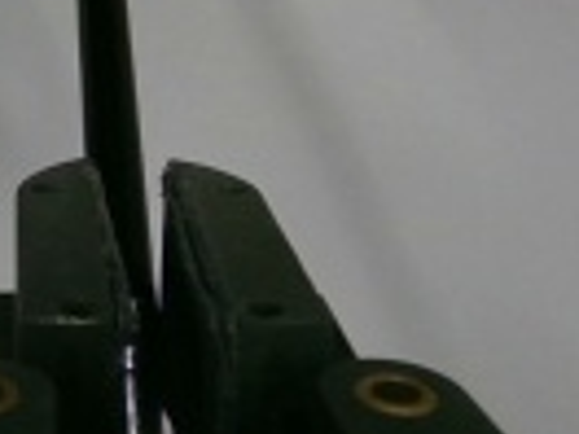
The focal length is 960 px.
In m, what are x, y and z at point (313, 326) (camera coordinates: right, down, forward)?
(0.001, 0.009, 0.078)

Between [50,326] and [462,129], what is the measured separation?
0.168 metres

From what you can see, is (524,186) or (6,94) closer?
(6,94)

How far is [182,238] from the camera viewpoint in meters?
0.091

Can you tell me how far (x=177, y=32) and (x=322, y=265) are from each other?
6.2 cm

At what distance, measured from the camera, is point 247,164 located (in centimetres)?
21.6

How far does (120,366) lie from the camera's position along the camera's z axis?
0.265ft

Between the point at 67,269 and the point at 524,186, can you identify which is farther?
the point at 524,186

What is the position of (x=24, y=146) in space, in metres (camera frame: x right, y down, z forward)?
(-0.058, -0.015, 0.205)

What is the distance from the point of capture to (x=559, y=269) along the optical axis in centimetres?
22.5

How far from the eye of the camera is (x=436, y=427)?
2.83 inches

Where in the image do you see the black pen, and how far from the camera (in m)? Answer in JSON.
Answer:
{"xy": [103, 28], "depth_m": 0.116}

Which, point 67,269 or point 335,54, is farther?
point 335,54

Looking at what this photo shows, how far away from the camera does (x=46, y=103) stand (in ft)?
0.686

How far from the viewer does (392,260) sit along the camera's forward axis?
8.55 inches

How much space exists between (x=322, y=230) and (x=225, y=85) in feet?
0.129

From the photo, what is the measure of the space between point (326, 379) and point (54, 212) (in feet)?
0.100

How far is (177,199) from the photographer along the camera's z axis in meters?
0.096
